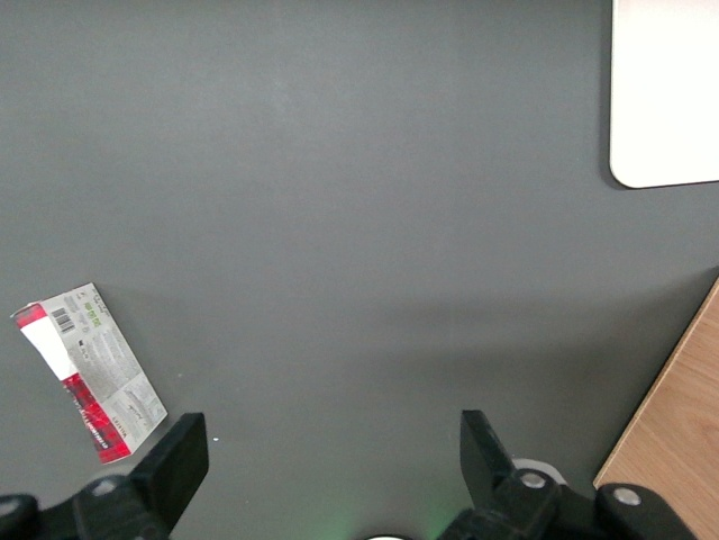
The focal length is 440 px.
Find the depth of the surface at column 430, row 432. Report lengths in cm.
62.4 cm.
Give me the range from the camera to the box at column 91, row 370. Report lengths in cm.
53.4 cm.
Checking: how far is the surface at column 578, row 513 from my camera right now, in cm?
9.8 cm.
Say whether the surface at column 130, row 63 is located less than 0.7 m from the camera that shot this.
Yes.
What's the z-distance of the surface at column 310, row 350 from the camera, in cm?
60.1 cm.
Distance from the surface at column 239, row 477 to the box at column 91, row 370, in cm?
26.4 cm.
